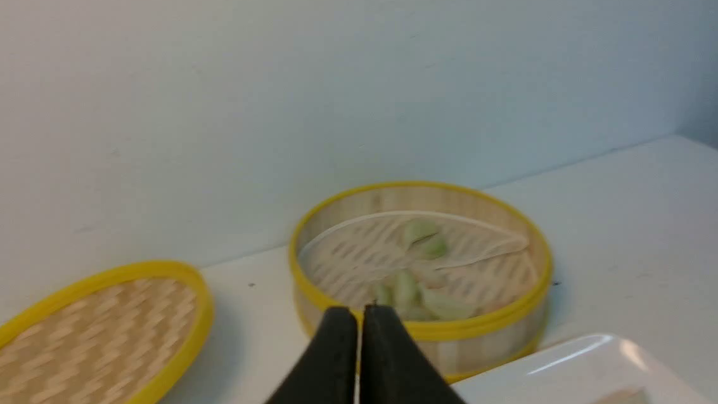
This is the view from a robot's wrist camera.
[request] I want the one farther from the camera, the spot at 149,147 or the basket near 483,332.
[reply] spot at 149,147
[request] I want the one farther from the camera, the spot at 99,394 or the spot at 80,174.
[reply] spot at 80,174
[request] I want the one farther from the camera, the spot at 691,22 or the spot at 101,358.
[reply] spot at 691,22
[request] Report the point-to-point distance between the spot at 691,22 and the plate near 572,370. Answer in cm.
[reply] 60.2
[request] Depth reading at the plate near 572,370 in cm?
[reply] 50.7
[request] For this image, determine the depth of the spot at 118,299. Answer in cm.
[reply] 56.5
